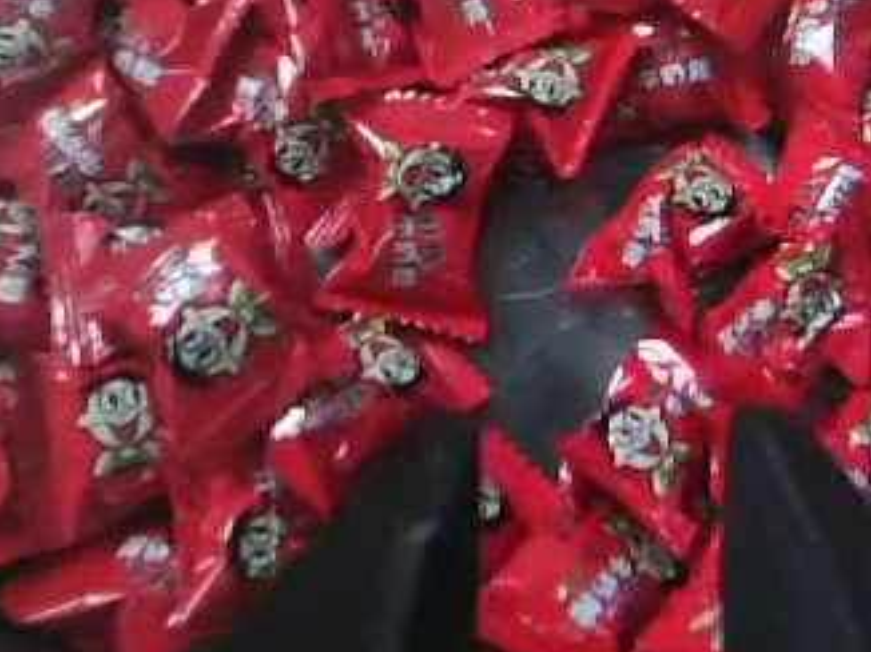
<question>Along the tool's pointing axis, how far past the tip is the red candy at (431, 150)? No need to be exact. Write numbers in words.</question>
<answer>eleven centimetres</answer>
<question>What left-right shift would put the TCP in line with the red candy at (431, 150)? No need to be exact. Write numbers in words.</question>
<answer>left: three centimetres</answer>
